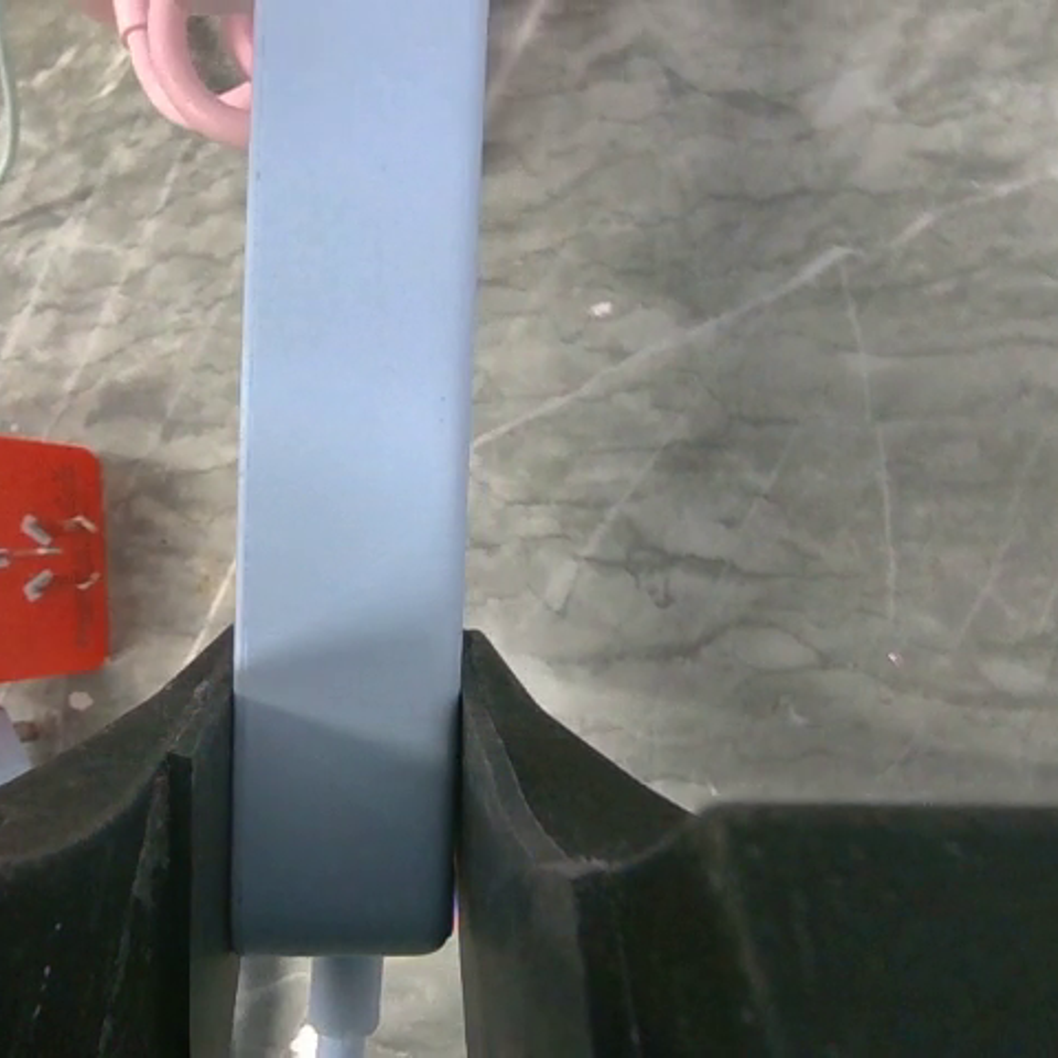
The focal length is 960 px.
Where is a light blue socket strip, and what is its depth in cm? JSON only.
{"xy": [366, 67], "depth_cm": 11.1}
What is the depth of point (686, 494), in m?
0.190
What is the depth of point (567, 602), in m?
0.200
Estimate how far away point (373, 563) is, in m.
0.112
